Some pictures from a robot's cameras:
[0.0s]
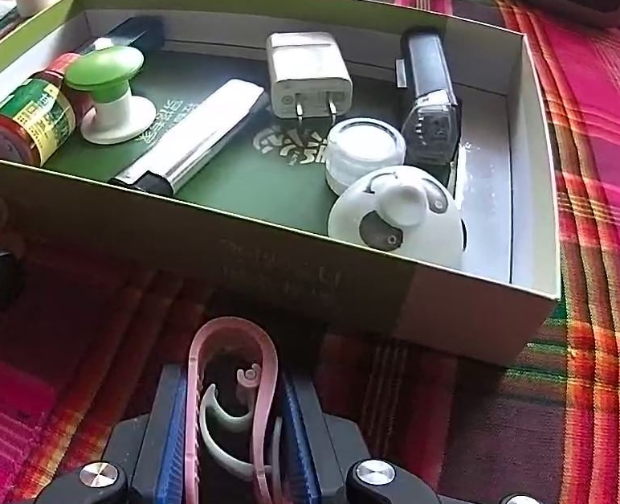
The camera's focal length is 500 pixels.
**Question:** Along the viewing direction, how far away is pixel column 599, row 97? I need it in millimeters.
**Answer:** 236

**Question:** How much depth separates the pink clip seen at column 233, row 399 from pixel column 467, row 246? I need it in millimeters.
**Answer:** 46

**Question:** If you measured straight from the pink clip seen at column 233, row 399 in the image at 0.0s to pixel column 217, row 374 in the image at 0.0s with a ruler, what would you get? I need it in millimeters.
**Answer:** 8

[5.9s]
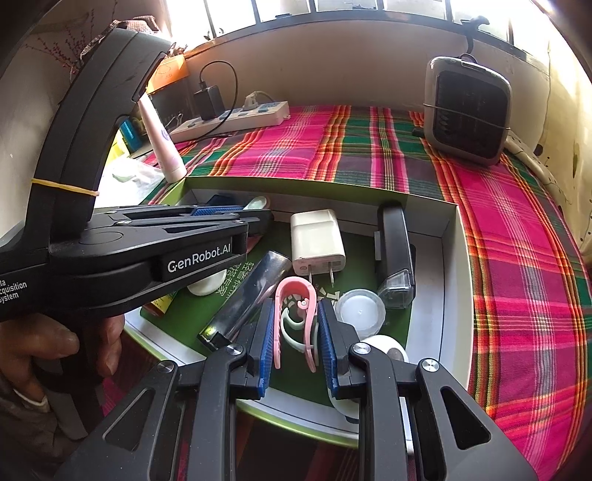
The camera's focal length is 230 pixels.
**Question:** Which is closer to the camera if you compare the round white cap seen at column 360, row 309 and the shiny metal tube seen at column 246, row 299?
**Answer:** round white cap

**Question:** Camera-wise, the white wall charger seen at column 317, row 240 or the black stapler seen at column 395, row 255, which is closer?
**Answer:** black stapler

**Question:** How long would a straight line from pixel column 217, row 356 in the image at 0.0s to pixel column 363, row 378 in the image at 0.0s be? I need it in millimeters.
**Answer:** 41

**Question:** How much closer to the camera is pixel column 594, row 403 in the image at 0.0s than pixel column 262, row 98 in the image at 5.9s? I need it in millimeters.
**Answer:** 262

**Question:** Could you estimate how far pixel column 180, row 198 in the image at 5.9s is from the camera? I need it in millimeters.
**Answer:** 204

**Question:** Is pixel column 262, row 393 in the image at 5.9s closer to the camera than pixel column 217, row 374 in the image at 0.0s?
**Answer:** Yes

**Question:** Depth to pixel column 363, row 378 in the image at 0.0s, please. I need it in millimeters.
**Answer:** 133

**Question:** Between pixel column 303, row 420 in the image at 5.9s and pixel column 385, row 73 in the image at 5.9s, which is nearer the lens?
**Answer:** pixel column 303, row 420 in the image at 5.9s

